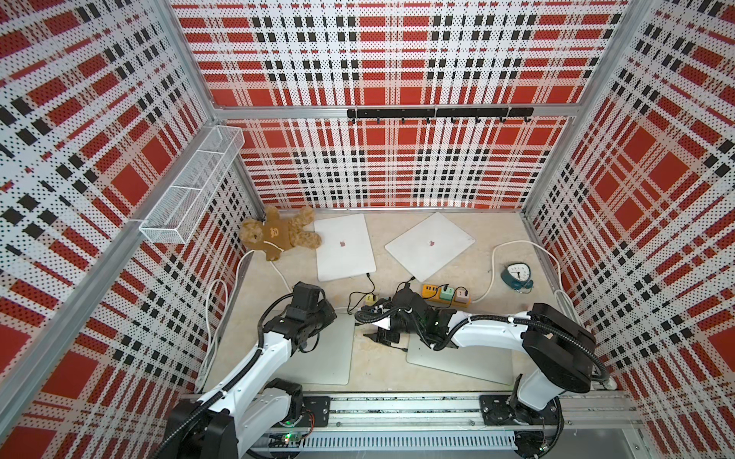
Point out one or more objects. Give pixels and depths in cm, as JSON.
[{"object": "black hook rail", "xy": [403, 114], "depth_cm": 89.7}, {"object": "brown teddy bear", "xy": [273, 234], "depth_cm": 104.7}, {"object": "white wire mesh basket", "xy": [174, 218], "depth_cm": 69.5}]
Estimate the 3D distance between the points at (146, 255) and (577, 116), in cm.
129.9
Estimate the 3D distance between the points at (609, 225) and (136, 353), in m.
1.284
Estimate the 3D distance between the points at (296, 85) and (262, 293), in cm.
69.0
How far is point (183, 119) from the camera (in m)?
0.800
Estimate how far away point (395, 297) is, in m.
0.683
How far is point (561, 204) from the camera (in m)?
1.055
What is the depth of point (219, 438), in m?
0.388
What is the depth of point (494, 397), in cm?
76.7
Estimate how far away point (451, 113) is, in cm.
89.9
